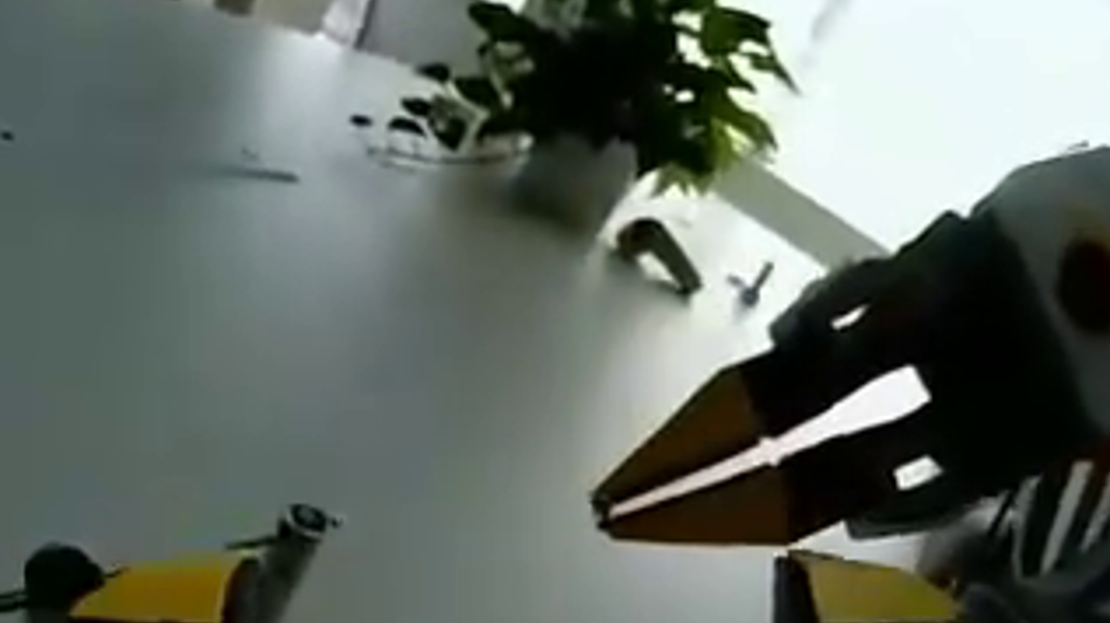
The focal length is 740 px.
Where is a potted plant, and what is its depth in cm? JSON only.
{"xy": [628, 85], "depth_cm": 86.7}
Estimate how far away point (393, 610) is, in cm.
25.6
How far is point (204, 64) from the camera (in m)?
0.787
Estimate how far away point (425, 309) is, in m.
0.515
